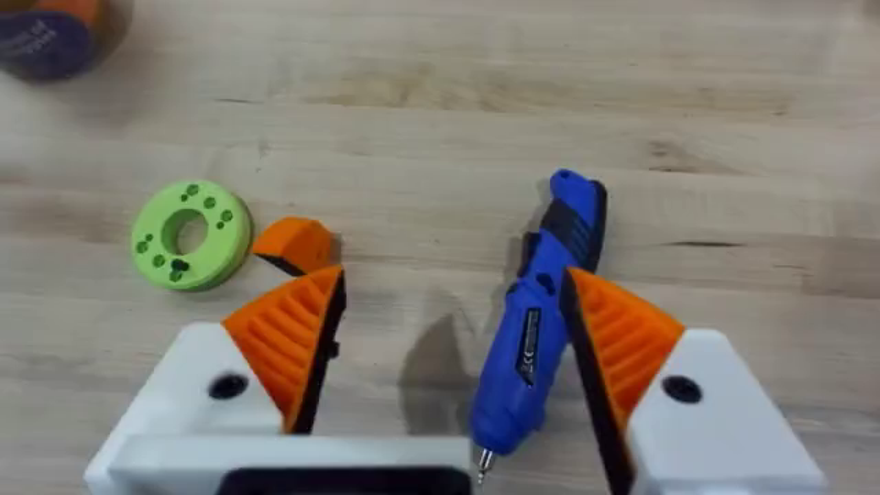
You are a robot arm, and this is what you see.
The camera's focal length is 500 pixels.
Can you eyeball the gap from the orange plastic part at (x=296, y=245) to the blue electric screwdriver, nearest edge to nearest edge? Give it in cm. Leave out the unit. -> 13.0
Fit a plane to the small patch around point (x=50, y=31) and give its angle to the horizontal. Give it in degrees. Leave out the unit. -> 87
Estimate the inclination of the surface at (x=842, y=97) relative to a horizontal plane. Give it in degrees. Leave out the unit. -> 0
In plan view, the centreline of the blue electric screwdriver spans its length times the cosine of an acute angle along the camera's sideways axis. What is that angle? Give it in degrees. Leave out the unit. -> 66
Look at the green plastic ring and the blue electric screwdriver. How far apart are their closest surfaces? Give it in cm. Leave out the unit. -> 19.7
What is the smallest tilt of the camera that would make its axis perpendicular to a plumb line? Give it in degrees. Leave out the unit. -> 76
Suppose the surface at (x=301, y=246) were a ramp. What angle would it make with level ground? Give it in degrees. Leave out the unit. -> 77
